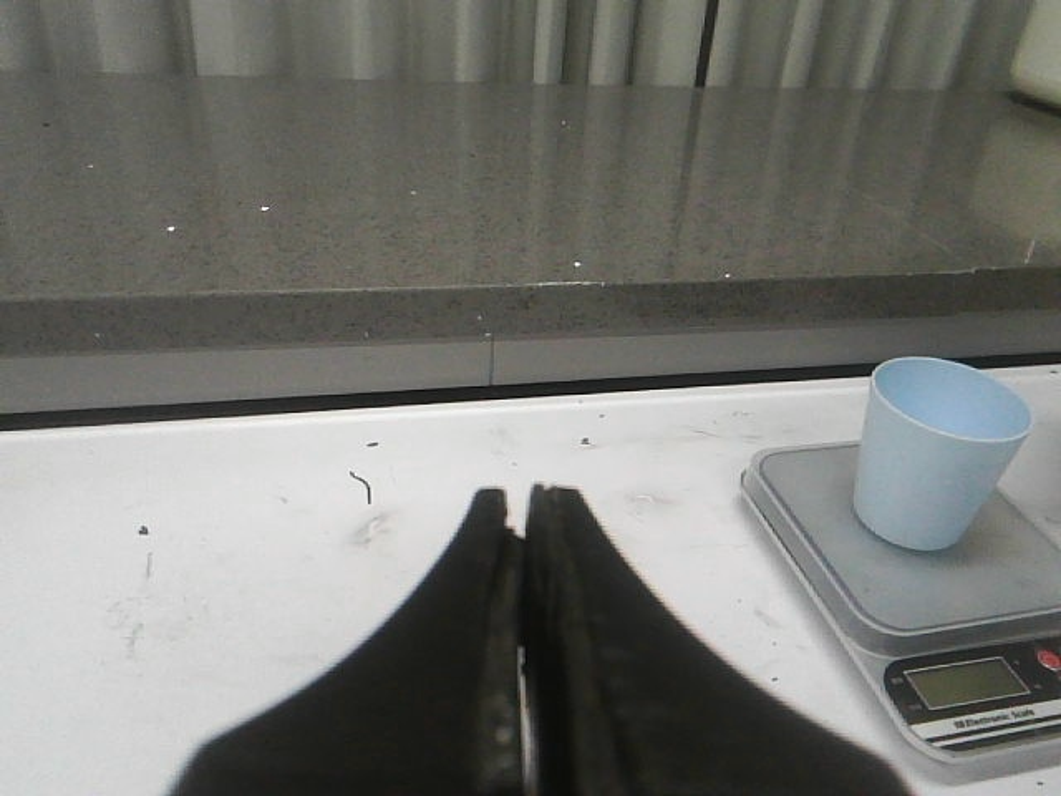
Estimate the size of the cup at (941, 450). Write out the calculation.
Physical size ≈ 10.0 cm
Opposite edges: (925, 549), (957, 363)
Size in pixels = √((957 - 925)² + (549 - 363)²) = 189 px
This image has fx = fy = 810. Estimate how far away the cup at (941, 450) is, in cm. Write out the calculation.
Depth = focal length · physical size / size in pixels = 810 · 10.0 / 189 = 42.9 cm
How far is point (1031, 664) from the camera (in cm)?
39.1
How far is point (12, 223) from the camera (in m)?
0.60
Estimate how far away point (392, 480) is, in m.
0.52
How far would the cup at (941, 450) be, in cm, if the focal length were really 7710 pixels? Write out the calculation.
Depth = focal length · physical size / size in pixels = 7710 · 10.0 / 189 = 407.9 cm
